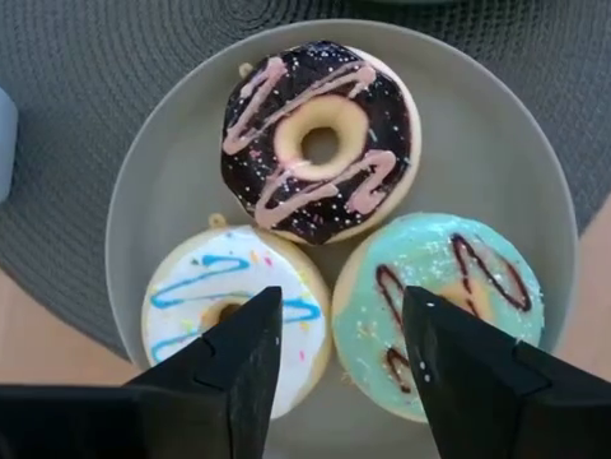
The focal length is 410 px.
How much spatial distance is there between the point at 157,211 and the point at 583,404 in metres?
0.168

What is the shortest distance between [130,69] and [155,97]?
0.73 inches

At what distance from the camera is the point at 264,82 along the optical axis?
0.159m

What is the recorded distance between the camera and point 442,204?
17.9 cm

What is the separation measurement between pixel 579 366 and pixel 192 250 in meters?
0.176

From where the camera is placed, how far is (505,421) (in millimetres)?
62

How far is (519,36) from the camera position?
0.184 m

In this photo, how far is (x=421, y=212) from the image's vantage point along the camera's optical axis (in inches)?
7.06

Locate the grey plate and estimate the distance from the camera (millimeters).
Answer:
[517, 166], 175 millimeters

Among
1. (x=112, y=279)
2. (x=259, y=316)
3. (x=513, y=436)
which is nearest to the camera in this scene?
(x=513, y=436)

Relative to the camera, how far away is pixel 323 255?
18.2 centimetres

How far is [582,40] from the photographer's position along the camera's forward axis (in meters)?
0.183

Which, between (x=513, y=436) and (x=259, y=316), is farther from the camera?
(x=259, y=316)

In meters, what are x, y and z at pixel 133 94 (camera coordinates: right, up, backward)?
(-0.081, 0.063, -0.190)

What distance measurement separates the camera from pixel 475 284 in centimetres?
15.0

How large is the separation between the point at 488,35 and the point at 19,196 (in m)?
0.229

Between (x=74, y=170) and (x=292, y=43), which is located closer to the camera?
(x=292, y=43)

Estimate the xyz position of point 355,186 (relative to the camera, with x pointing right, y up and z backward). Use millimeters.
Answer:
(19, 16, -155)
